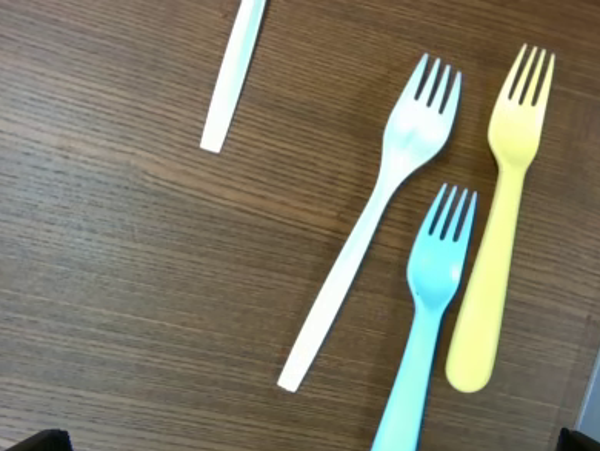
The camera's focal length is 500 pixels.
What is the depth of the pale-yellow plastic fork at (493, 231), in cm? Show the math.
True size ≈ 16.7 cm
Endpoints: (462, 391), (531, 47)
Size in the image = √((531 − 462)² + (391 − 47)²) = 351 px
Depth = focal length × true size / size in the image = 500 × 16.7 / 351 = 23.8 cm
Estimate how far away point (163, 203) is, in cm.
21.8
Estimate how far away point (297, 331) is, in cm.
22.4
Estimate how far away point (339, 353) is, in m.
0.23
